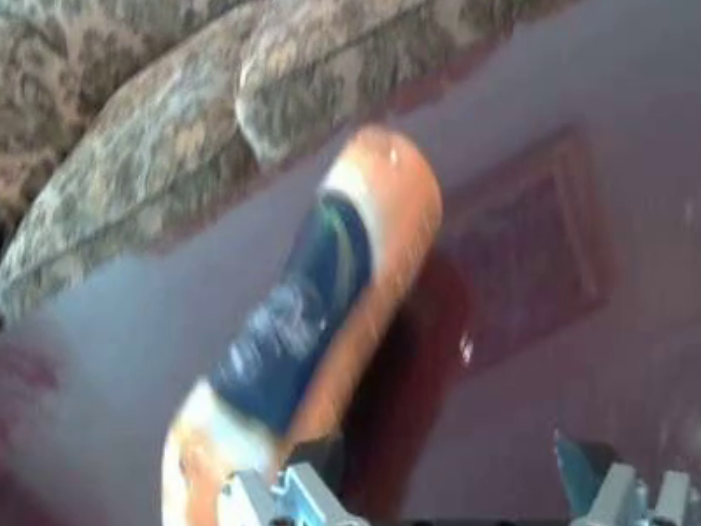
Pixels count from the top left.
I'd like the distance from the camera to the point at [256, 118]. No need to be exact.
94 cm
I'd like the distance from the camera to the bottle at [304, 321]. No need to be exact.
31 cm
I'd like the distance from the camera to the point at [342, 204]. No need to be exact.
34 cm
I'd like the distance from the camera to the point at [453, 127]. No need to be exact.
48 cm
